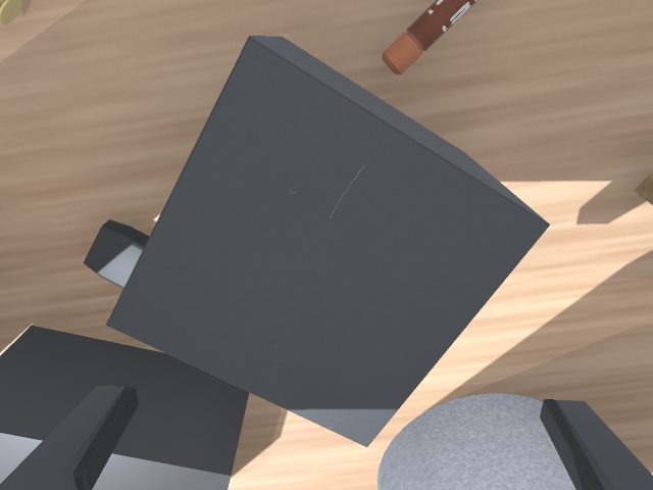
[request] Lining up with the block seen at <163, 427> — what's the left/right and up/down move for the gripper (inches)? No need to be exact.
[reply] left by 2 inches, down by 1 inch
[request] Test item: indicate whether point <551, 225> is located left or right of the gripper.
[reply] right
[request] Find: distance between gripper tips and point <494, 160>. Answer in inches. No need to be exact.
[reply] roughly 3 inches
